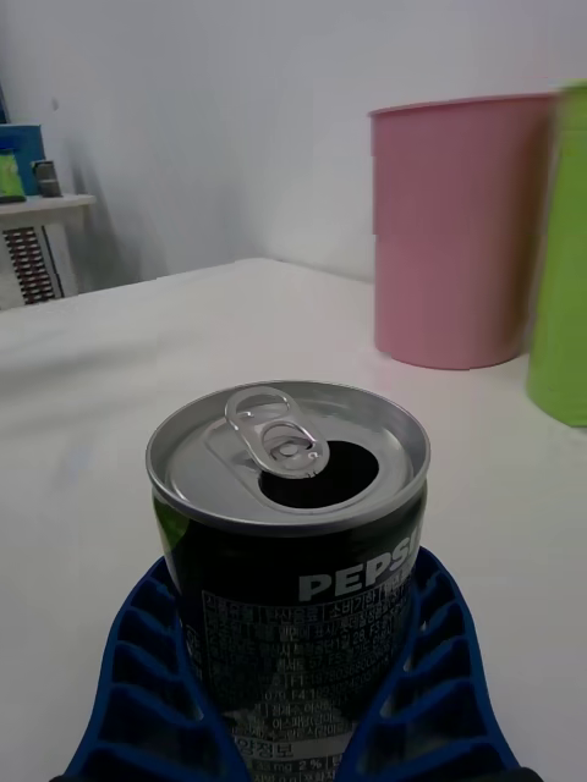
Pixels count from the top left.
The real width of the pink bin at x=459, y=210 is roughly 5.5 in.
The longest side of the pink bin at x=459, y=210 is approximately 8.6 in.
